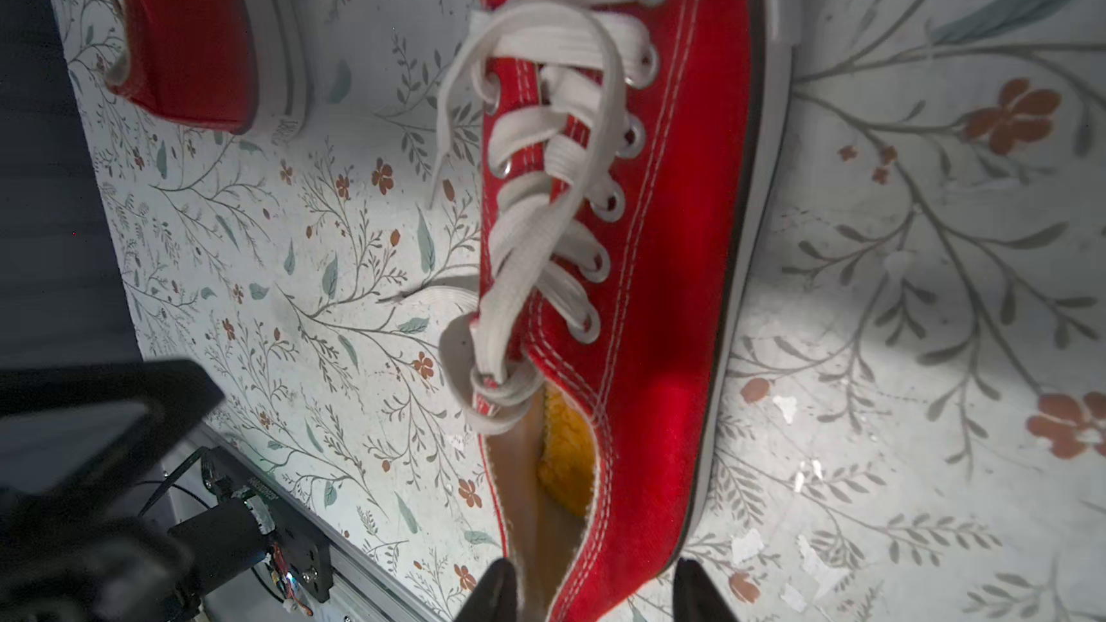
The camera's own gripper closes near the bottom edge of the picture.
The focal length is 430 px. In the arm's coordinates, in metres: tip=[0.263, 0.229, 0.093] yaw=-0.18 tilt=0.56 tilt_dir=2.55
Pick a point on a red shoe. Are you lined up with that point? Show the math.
Red shoe: at (212, 63)
Spot straight below the gripper: (675, 478)
Gap right in the picture ≈ -0.230 m
Gap up in the picture ≈ 0.138 m
Picture right, in the arm's axes = (cos(yaw), sin(yaw)) = (cos(-0.18), sin(-0.18)) = (0.984, -0.179)
Picture up, in the arm's axes = (-sin(yaw), cos(yaw)) = (0.179, 0.984)
Move = gap right × picture right + gap up × picture up = -0.230 × (0.984, -0.179) + 0.138 × (0.179, 0.984) = (-0.202, 0.177) m
Target = tip + move = (0.263, 0.229) + (-0.202, 0.177) = (0.061, 0.406) m
Length of the move = √((-0.202)² + 0.177²) = 0.269 m
Lined up (within 0.02 m)? 0.269 ≥ 0.02, so no
